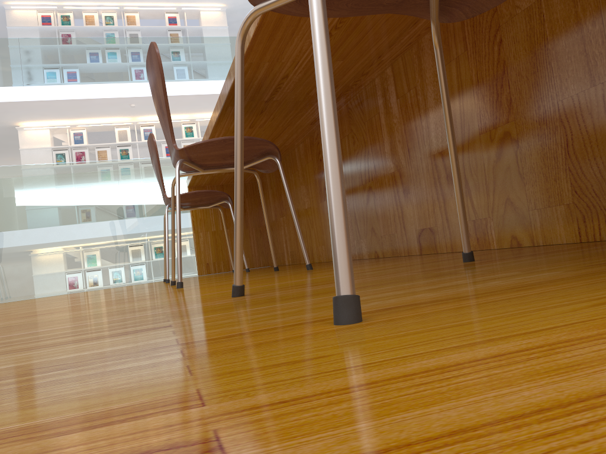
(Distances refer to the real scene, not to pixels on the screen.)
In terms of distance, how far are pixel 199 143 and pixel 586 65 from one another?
0.95m

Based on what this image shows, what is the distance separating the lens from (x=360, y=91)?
1.74m

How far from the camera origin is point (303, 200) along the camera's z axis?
250 centimetres

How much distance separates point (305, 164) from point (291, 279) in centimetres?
145

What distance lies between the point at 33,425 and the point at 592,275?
38 centimetres

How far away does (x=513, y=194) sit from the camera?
3.58 feet

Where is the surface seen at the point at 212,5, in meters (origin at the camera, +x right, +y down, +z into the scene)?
(-1.65, -4.03, 9.53)

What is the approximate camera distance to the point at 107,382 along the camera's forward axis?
0.23 m

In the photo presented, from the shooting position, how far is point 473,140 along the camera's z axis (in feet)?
3.93

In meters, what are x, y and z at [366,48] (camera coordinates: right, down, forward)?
(0.17, -0.47, 1.37)

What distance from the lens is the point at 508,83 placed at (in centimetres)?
107

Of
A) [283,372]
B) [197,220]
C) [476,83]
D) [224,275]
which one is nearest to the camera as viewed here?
[283,372]

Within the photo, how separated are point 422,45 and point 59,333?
3.81 ft

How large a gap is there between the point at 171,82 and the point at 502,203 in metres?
7.73

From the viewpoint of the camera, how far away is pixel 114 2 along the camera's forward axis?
898 centimetres

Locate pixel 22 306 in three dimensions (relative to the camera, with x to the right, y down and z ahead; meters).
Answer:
(-0.88, 0.25, 1.64)

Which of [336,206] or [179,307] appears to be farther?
[179,307]

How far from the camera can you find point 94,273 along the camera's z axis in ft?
10.1

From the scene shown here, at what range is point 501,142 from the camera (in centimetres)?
111

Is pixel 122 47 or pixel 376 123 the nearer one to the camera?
pixel 376 123

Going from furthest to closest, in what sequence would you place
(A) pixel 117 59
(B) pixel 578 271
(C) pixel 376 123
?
(A) pixel 117 59 > (C) pixel 376 123 > (B) pixel 578 271

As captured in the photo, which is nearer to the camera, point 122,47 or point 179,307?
point 179,307

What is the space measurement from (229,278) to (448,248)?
0.70 m
